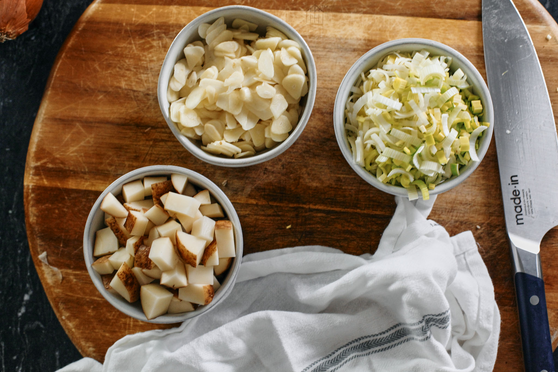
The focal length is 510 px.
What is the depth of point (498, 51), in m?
0.38
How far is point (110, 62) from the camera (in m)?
0.40
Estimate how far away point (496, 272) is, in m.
0.39
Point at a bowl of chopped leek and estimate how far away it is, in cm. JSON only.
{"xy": [413, 117], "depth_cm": 34.6}
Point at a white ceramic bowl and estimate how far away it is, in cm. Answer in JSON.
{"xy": [100, 224], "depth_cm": 36.1}
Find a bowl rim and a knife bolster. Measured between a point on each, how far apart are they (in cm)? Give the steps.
Bowl rim: at (301, 118), depth: about 35.1 cm
Knife bolster: at (525, 261), depth: about 38.0 cm
Offset in the image plane: about 19.7 cm
Depth offset = 38.0 - 35.1 = 2.9 cm
Straight-line distance = sqrt(offset in the image plane^2 + depth offset^2) = sqrt(19.7^2 + 2.9^2) = 19.9 cm
